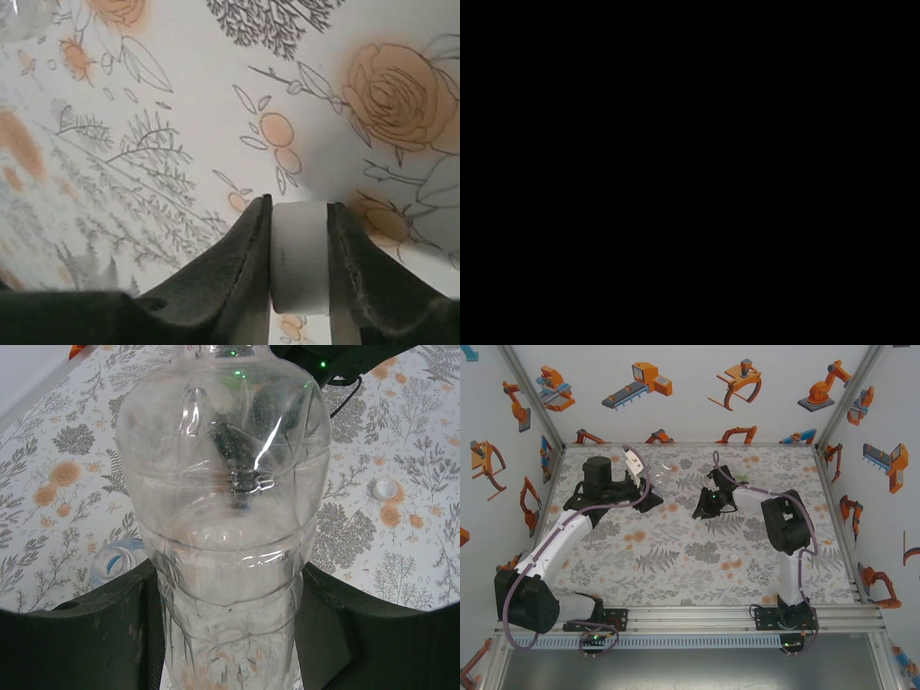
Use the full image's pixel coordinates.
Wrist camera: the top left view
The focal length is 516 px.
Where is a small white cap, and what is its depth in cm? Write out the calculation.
Location: (302, 264)
Edge pixels: (299, 203), (299, 314)
Size in the image = 314 - 203 = 111 px
True size: about 2.9 cm
Distance = focal length * true size / size in the image = 516 * 2.9 / 111 = 13.5 cm
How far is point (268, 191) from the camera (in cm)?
16.6
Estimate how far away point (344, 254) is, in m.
0.101
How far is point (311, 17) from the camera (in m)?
0.122
